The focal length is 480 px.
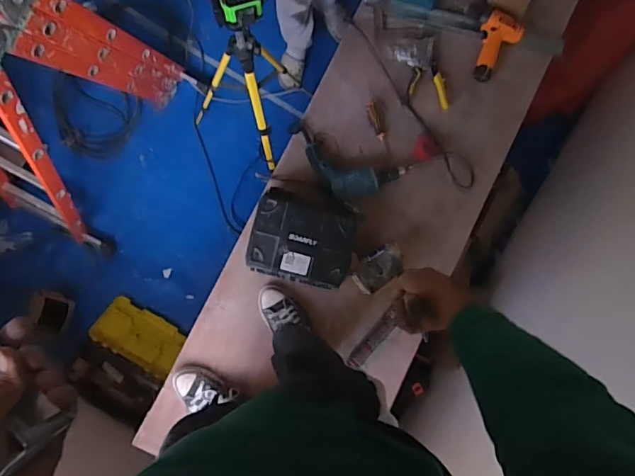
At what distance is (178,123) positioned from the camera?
2.020 meters

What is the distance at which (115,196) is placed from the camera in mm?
2029

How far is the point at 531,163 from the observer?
211.0 cm

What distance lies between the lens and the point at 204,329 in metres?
1.355

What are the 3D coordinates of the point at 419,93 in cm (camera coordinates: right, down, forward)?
(30.4, -42.7, 143.5)

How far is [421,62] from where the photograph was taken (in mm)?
1424

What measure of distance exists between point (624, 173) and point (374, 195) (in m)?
0.902

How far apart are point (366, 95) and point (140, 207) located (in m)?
1.130

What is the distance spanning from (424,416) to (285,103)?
1.362 m

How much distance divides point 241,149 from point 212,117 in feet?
0.578

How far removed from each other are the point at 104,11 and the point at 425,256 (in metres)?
1.637

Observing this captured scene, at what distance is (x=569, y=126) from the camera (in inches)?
79.65

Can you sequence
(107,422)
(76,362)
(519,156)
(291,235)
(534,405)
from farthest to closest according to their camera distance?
(519,156), (76,362), (107,422), (291,235), (534,405)

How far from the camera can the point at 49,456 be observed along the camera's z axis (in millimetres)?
371

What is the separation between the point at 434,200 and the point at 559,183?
0.822 meters

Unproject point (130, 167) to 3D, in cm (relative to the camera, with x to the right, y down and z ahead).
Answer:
(-78.3, -29.4, 202.2)

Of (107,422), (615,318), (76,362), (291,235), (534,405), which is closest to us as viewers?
(534,405)

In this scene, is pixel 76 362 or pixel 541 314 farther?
pixel 76 362

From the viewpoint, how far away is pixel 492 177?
4.700 ft

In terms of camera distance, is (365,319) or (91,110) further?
(91,110)

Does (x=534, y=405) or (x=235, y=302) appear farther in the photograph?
(x=235, y=302)

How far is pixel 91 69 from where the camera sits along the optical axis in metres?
1.347

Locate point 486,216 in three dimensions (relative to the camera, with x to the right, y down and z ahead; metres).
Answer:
(0.713, -0.091, 2.041)
